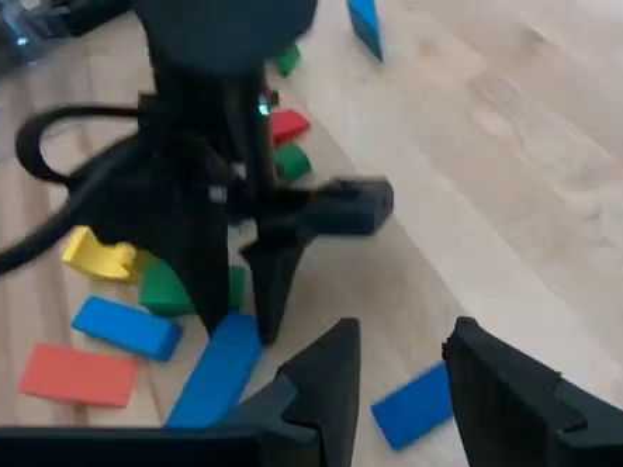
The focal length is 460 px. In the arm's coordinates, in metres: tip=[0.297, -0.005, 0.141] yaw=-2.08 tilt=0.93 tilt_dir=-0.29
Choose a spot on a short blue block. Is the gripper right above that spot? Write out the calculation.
Short blue block: pixel (414, 408)
Spot straight below the gripper: (468, 435)
Gap right in the image ≈ -0.025 m
Gap up in the image ≈ 0.011 m
Image right, in the arm's axes = (cos(yaw), sin(yaw)) = (cos(-2.08), sin(-2.08)) = (-0.487, -0.873)
Image up, in the arm's axes = (-sin(yaw), cos(yaw)) = (0.873, -0.487)
Move = gap right × image right + gap up × image up = -0.025 × (-0.487, -0.873) + 0.011 × (0.873, -0.487) = (0.022, 0.016) m
New position = tip + move = (0.297, -0.005) + (0.022, 0.016) = (0.319, 0.011) m
Length of the move = √(0.022² + 0.016²) = 0.027 m
Lined up (within 0.02 m)? 0.027 ≥ 0.02, so no
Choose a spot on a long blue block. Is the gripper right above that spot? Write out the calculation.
Long blue block: pixel (213, 379)
Spot straight below the gripper: (468, 435)
Gap right in the image ≈ -0.140 m
Gap up in the image ≈ 0.033 m
Image right, in the arm's axes = (cos(yaw), sin(yaw)) = (cos(-2.08), sin(-2.08)) = (-0.487, -0.873)
Image up, in the arm's axes = (-sin(yaw), cos(yaw)) = (0.873, -0.487)
Move = gap right × image right + gap up × image up = -0.140 × (-0.487, -0.873) + 0.033 × (0.873, -0.487) = (0.097, 0.106) m
New position = tip + move = (0.297, -0.005) + (0.097, 0.106) = (0.394, 0.101) m
Length of the move = √(0.097² + 0.106²) = 0.144 m
Lined up (within 0.02 m)? 0.144 ≥ 0.02, so no
